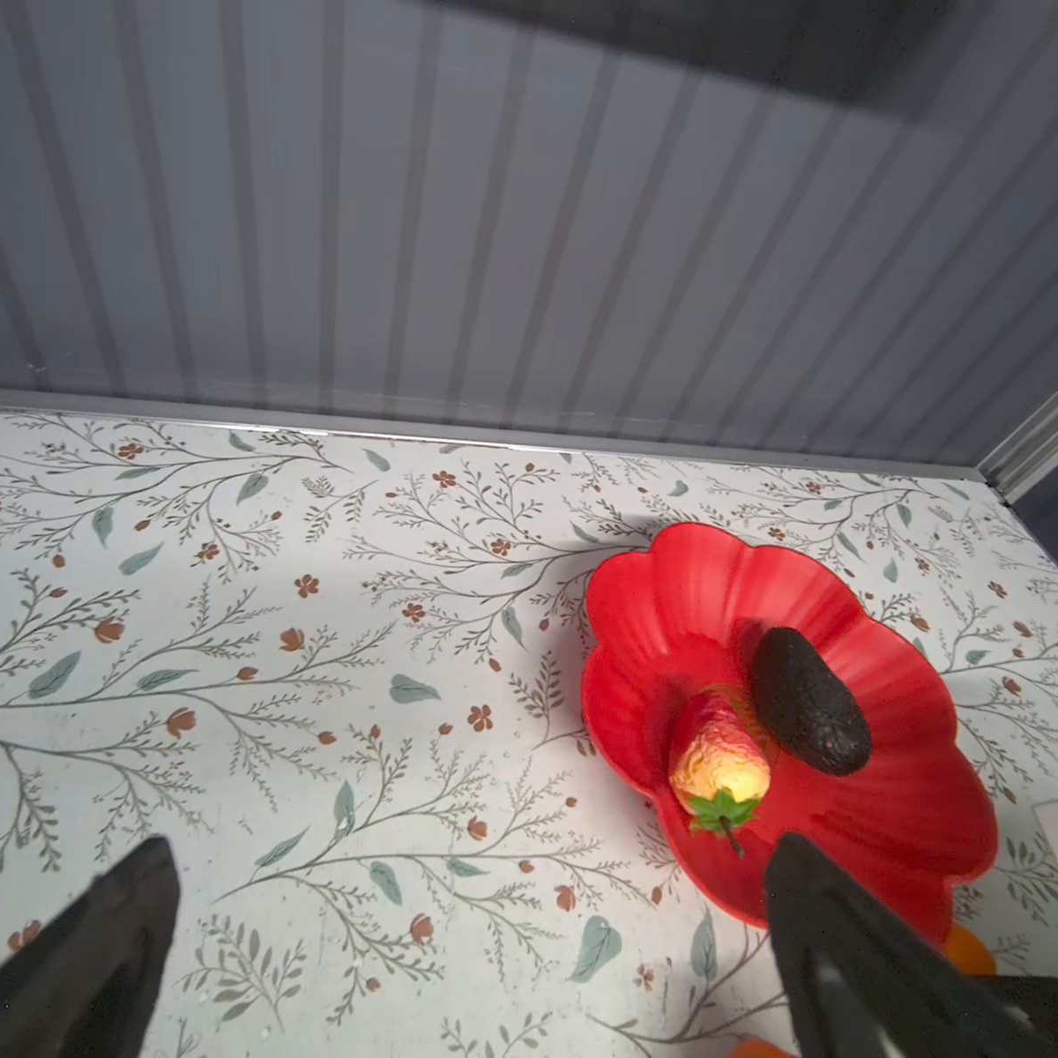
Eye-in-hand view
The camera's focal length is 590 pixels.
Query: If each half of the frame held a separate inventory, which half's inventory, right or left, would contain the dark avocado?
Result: Right.
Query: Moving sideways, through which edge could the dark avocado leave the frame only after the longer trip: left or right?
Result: Left.
